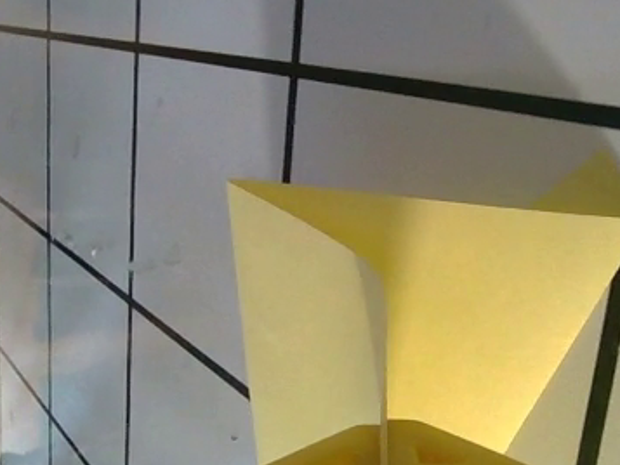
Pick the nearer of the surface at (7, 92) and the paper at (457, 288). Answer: The paper at (457, 288) sits closer.
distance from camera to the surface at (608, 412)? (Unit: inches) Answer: That's 4.7 in.
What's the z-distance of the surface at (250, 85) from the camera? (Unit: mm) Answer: Approximately 200 mm.
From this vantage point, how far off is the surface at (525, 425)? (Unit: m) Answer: Estimated at 0.134 m.
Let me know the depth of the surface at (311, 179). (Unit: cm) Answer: 18.1 cm or so.
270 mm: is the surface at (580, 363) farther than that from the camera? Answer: No.
